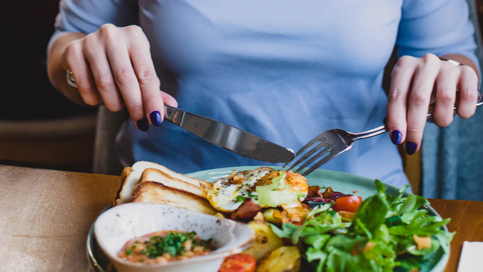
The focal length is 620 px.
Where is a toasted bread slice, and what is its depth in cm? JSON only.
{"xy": [136, 175], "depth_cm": 55.1}
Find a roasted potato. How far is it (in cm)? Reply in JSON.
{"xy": [262, 240], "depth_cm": 45.6}
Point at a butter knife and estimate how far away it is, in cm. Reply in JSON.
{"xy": [223, 134], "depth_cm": 55.1}
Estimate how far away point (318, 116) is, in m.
0.71
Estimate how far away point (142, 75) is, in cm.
55.4
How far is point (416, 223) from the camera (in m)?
0.45
